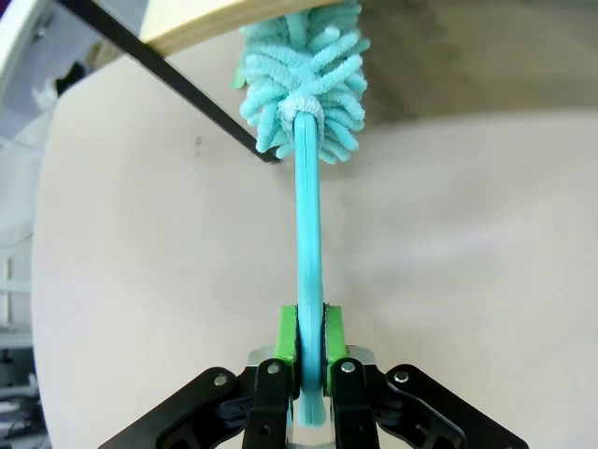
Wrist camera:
State how much farther from the camera the spot at x=186, y=379 is than the spot at x=313, y=144. Give it in m. I'd say 0.125 meters.
Find the distance between the spot at x=498, y=144 and the spot at x=186, y=379. Give it in m. My estimate is 0.317 meters.
The spot at x=577, y=272 is how far from the teal fluffy duster @ x=308, y=215? Give it in m. It comes to 0.204 meters.
distance camera the teal fluffy duster @ x=308, y=215
Give it in m. The depth is 0.136 meters.
Report the depth value at the spot at x=205, y=267. Give it in m. Roughly 0.275 meters.
